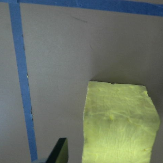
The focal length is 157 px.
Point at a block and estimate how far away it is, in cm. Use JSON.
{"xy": [119, 124], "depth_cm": 12.2}
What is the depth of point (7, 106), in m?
0.190
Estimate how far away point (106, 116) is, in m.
0.121
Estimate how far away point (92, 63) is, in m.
0.163
